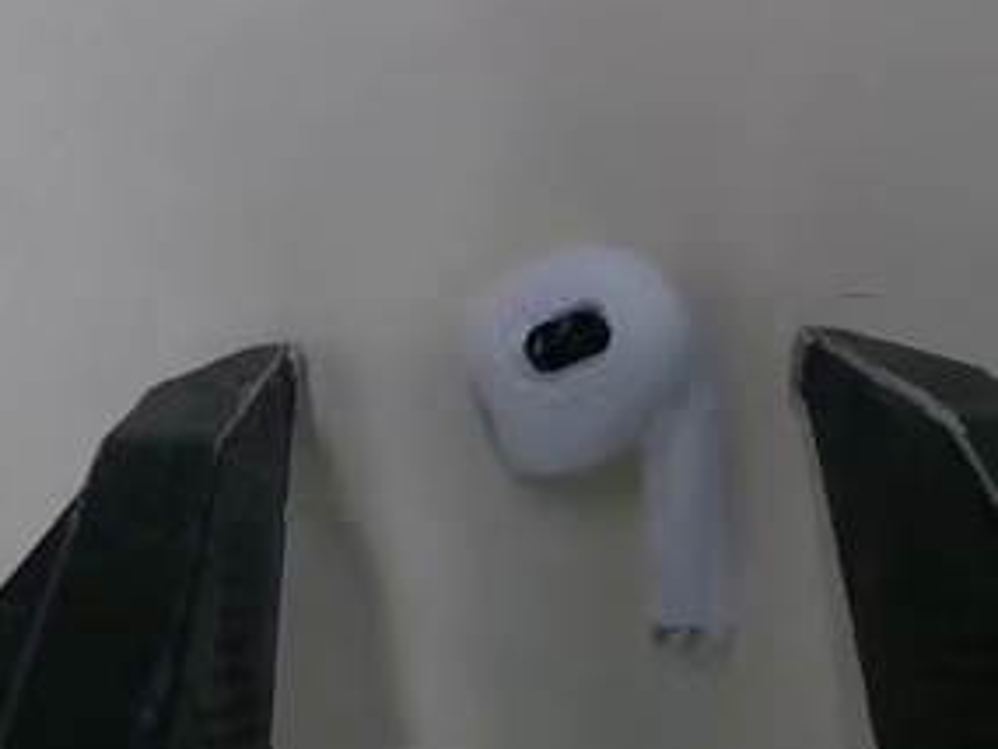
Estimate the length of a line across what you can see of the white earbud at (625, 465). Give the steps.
Physical size ~ 3.1 cm
Edge pixels: (543, 259), (698, 645)
Apparent size = sqrt((698 - 543)**2 + (645 - 259)**2) = 416 px
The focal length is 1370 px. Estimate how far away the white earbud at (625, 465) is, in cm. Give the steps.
Depth = focal length * physical size / apparent size = 1370 * 3.1 / 416 = 10.2 cm
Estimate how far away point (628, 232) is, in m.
0.10
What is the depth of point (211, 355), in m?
0.10
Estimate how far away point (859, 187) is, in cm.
10.4
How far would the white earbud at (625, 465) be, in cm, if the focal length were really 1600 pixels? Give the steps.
Depth = focal length * physical size / apparent size = 1600 * 3.1 / 416 = 11.9 cm
